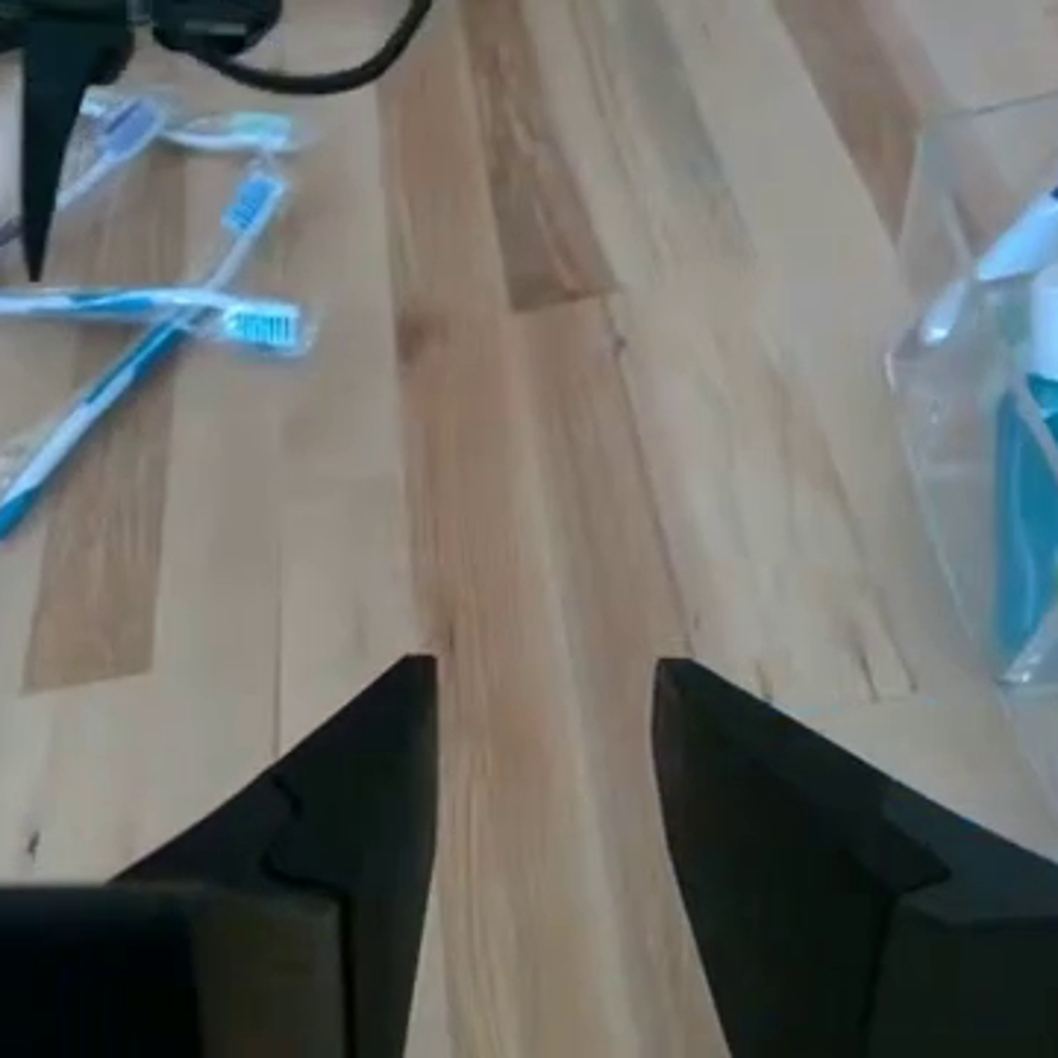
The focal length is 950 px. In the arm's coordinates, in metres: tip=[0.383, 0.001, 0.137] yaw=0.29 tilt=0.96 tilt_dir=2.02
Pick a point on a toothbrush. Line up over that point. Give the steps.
Toothbrush: at (263, 189)
Going straight down, the gripper lands at: (637, 938)
Offset right in the picture ≈ -0.126 m
Offset up in the picture ≈ 0.298 m
Picture right, in the arm's axes = (cos(yaw), sin(yaw)) = (cos(0.29), sin(0.29)) = (0.958, 0.286)
Picture up, in the arm's axes = (-sin(yaw), cos(yaw)) = (-0.286, 0.958)
Move = offset right * picture right + offset up * picture up = -0.126 * (0.958, 0.286) + 0.298 * (-0.286, 0.958) = (-0.206, 0.249) m
New position = tip + move = (0.383, 0.001) + (-0.206, 0.249) = (0.177, 0.250) m
Length of the move = sqrt((-0.206)^2 + 0.249^2) = 0.323 m
Already lined up (within 0.02 m)? 0.323 >= 0.02, so no
